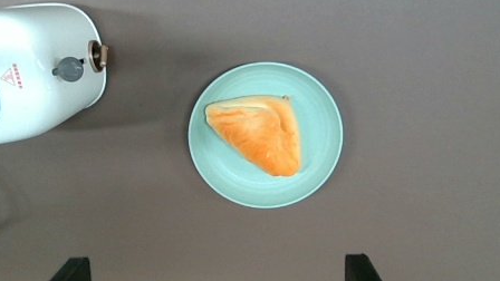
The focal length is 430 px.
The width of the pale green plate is 20 cm.
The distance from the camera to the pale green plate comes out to 58 cm.
